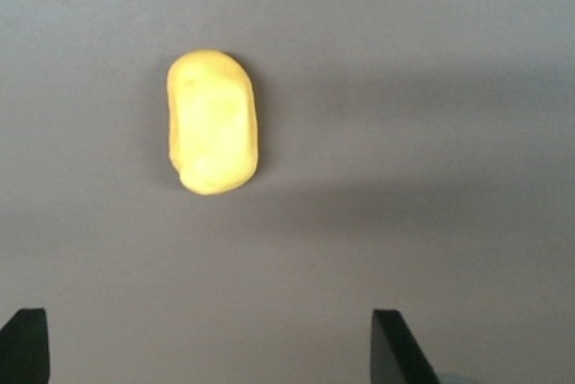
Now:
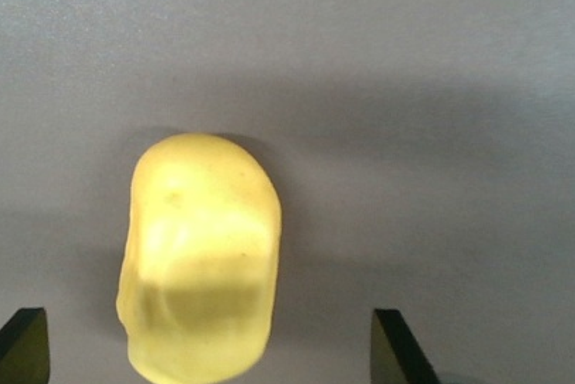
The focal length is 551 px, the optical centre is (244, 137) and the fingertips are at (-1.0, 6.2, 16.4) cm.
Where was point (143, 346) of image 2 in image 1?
[183, 171]
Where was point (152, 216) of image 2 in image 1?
[180, 95]
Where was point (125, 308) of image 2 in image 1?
[171, 155]
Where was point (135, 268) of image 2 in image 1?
[176, 129]
